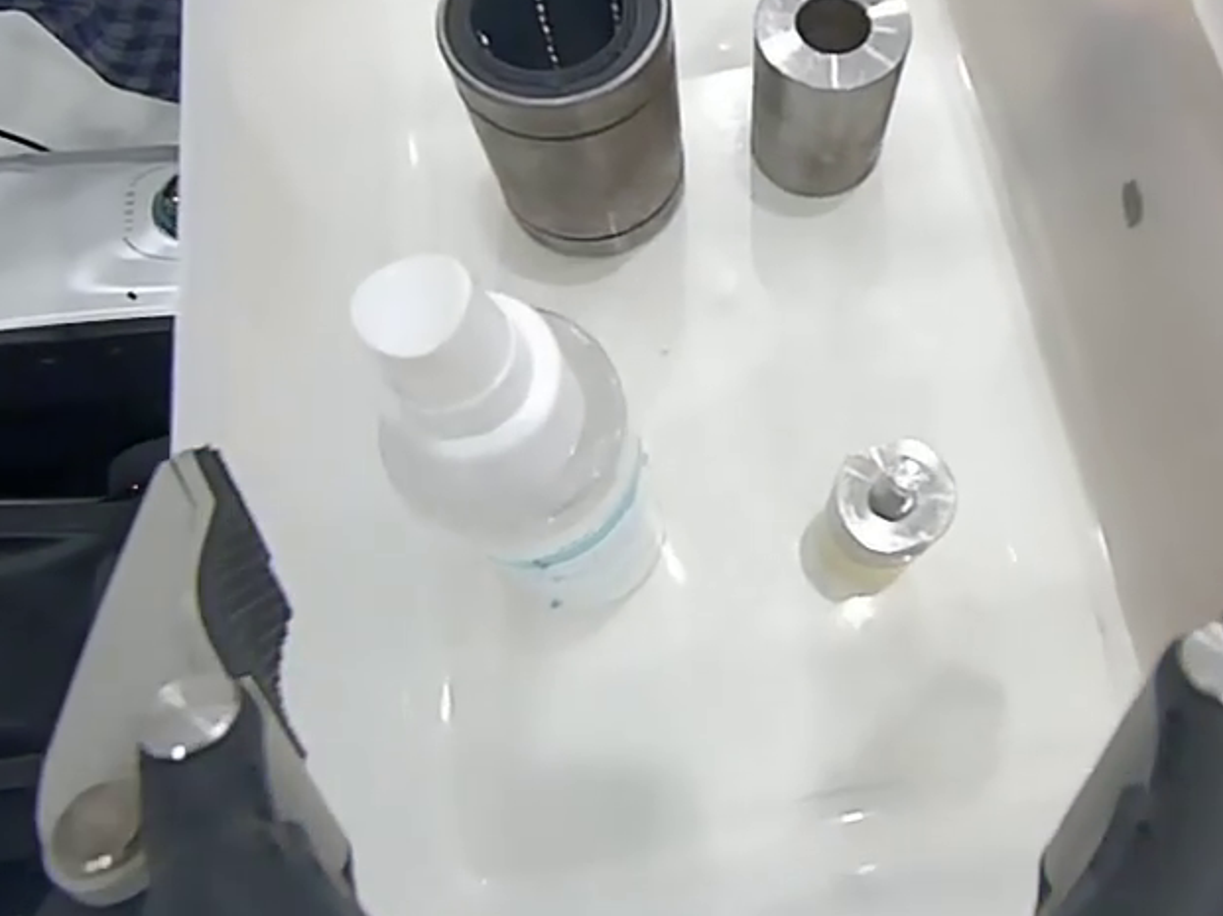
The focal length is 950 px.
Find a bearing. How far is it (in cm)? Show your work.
Pixel: (560, 115)
Edge pixels: (473, 124), (675, 43)
Size in pixels = sqrt((675 - 473)^2 + (124 - 43)^2) = 218 px
Physical size: about 4.7 cm
Depth = focal length * physical size / size in pixels = 950 * 4.7 / 218 = 20.5 cm
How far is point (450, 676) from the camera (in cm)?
22.9
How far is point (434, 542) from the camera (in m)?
0.24
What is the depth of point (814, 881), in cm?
21.6
